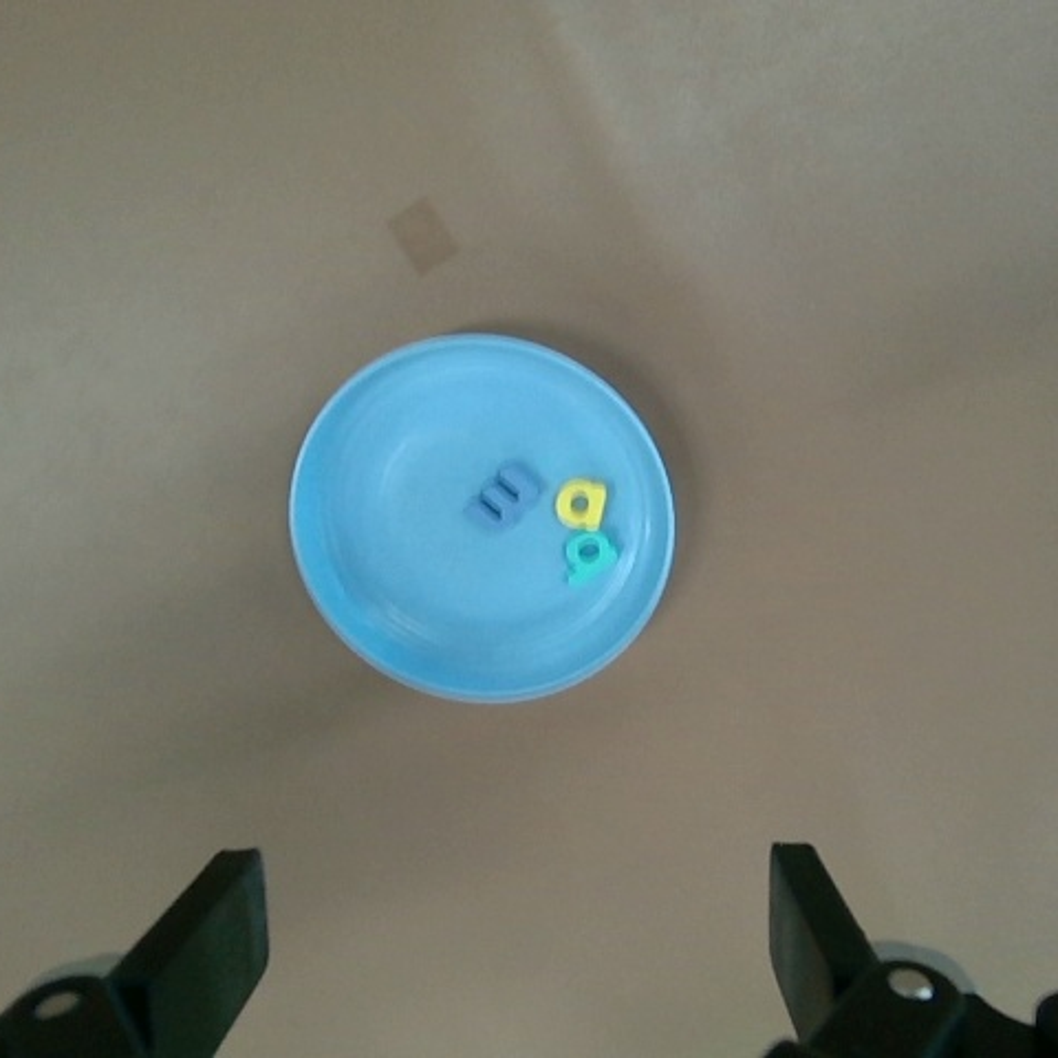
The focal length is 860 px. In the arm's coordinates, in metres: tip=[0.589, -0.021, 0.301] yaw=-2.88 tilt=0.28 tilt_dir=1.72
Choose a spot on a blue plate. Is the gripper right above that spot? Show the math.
Blue plate: at (439, 556)
Where the gripper would land: (572, 451)
Gap right in the picture ≈ -0.074 m
Gap up in the picture ≈ -0.059 m
Picture right, in the arm's axes = (cos(yaw), sin(yaw)) = (cos(-2.88), sin(-2.88)) = (-0.966, -0.259)
Picture up, in the arm's axes = (-sin(yaw), cos(yaw)) = (0.259, -0.966)
Move = gap right * picture right + gap up * picture up = -0.074 * (-0.966, -0.259) + (-0.059) * (0.259, -0.966) = (0.056, 0.076) m
New position = tip + move = (0.589, -0.021) + (0.056, 0.076) = (0.645, 0.055) m
Distance to move = sqrt(0.056^2 + 0.076^2) = 0.094 m
Lined up (within 0.02 m)? 0.094 >= 0.02, so no
